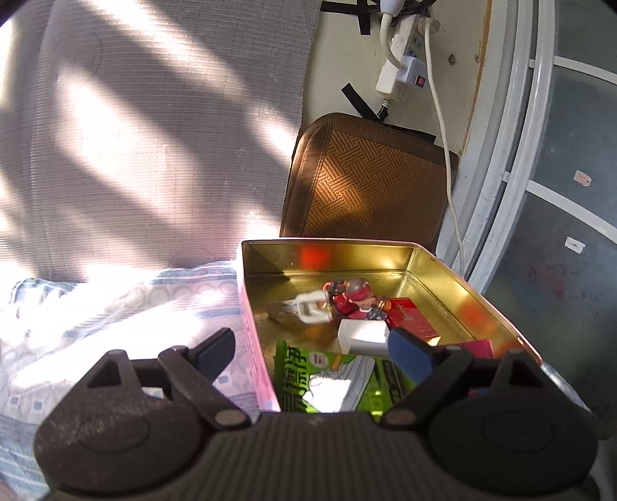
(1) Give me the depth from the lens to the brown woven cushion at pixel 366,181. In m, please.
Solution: 0.426 m.
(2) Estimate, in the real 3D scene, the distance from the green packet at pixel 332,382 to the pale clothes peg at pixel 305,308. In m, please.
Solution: 0.167 m.
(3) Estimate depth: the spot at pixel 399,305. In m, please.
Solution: 0.389 m.
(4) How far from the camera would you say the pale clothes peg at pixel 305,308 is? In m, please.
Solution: 0.382 m.
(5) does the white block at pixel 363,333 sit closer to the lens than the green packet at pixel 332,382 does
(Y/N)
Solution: N.
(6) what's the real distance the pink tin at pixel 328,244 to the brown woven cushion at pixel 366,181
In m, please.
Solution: 0.114 m.
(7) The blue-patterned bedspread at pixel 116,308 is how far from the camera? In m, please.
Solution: 0.296 m.
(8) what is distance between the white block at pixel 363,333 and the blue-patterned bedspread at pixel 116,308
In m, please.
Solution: 0.306 m.
